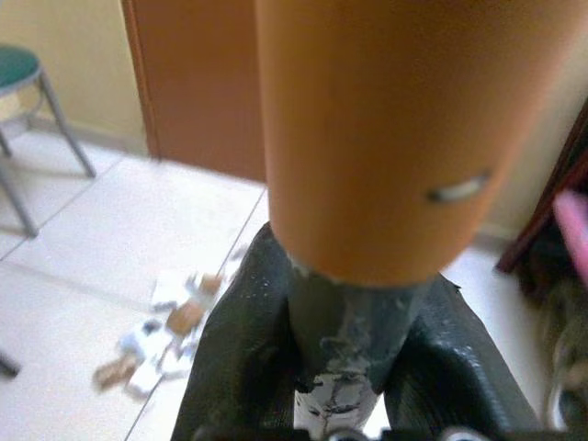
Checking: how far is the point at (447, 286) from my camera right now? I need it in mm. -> 70 mm.
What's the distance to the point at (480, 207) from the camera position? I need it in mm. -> 57 mm.
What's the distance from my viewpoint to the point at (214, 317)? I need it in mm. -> 65 mm.
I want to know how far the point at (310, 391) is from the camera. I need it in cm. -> 7.0 cm.
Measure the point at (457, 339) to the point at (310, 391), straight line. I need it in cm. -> 2.8 cm.
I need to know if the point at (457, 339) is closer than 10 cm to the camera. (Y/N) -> Y.
